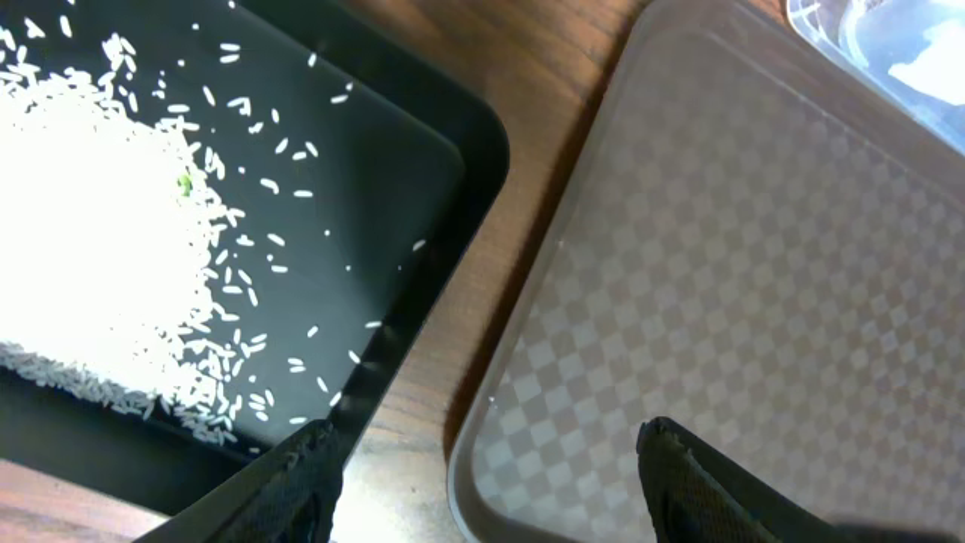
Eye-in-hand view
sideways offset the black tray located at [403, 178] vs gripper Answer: Roughly 3.7 cm left for the black tray located at [403, 178].
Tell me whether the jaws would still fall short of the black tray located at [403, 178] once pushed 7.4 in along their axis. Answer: no
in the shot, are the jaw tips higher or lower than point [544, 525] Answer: In the shot, the jaw tips appear higher than point [544, 525].
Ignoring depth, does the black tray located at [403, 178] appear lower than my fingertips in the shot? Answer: No.
